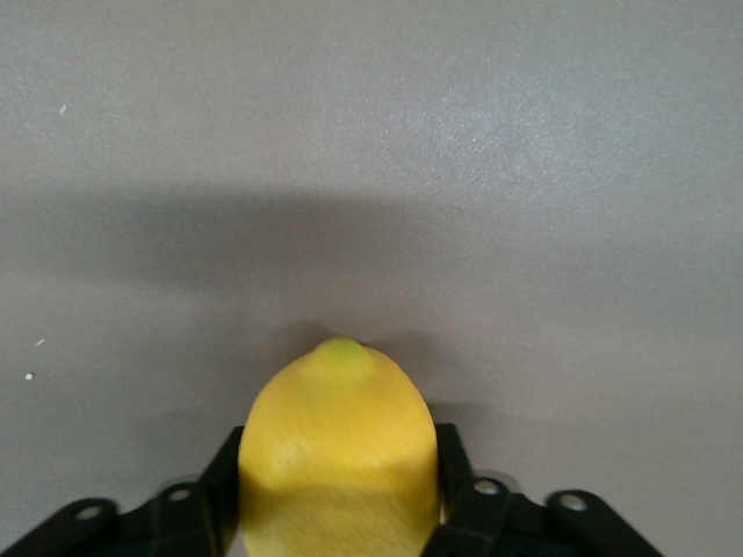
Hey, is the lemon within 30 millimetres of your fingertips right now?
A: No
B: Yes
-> A
